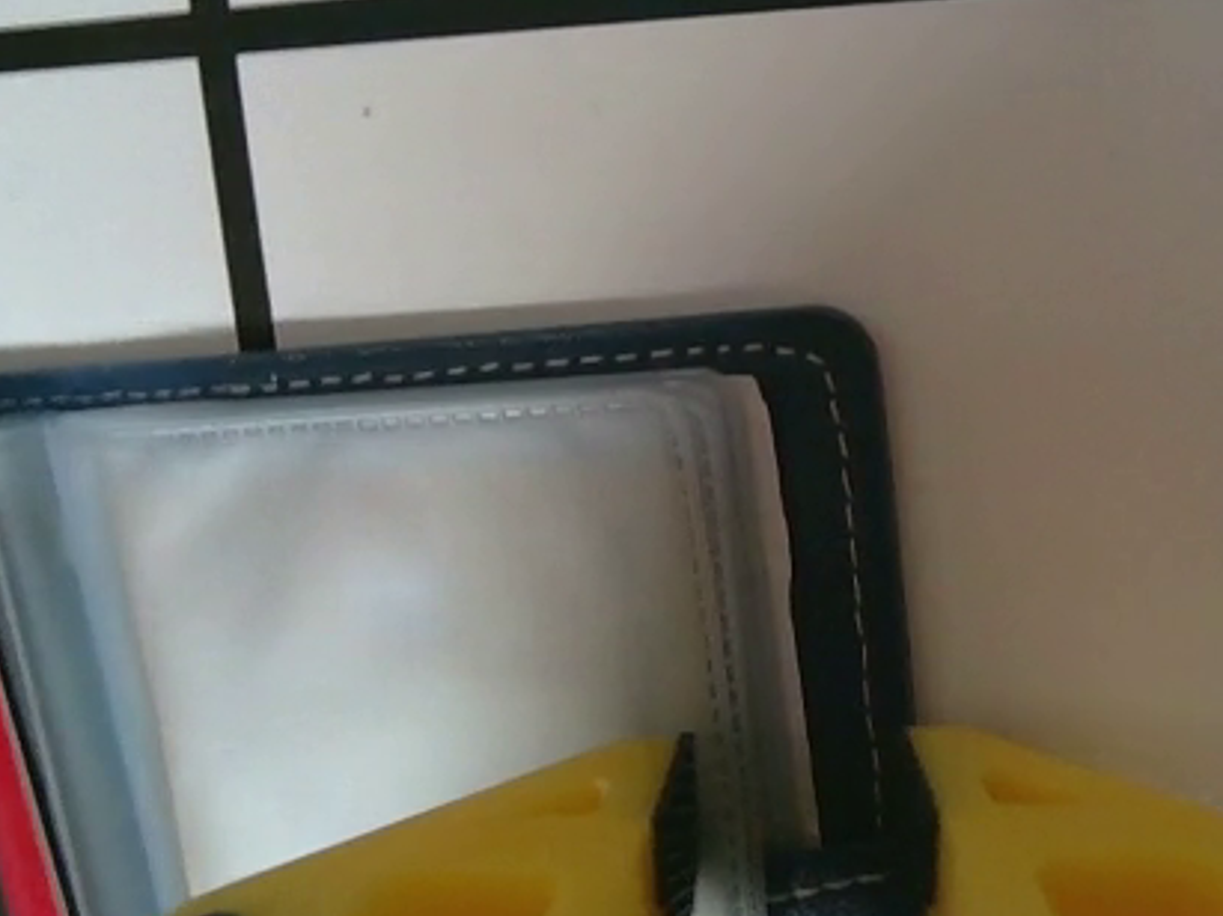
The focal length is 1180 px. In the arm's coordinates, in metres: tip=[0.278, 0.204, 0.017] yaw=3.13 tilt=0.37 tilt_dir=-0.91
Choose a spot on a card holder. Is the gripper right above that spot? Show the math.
Card holder: pixel (846, 527)
Where the gripper would land: (814, 751)
Offset right in the picture ≈ 0.004 m
Offset up in the picture ≈ 0.020 m
Picture right, in the arm's axes = (cos(yaw), sin(yaw)) = (cos(3.13), sin(3.13)) = (-1.000, 0.012)
Picture up, in the arm's axes = (-sin(yaw), cos(yaw)) = (-0.012, -1.000)
Move = offset right × picture right + offset up × picture up = 0.004 × (-1.000, 0.012) + 0.020 × (-0.012, -1.000) = (-0.004, -0.020) m
Target = tip + move = (0.278, 0.204) + (-0.004, -0.020) = (0.274, 0.184) m
Distance to move = √((-0.004)² + (-0.020)²) = 0.02040 m
Lined up (within 0.02 m)? 0.02040 ≥ 0.02, so no
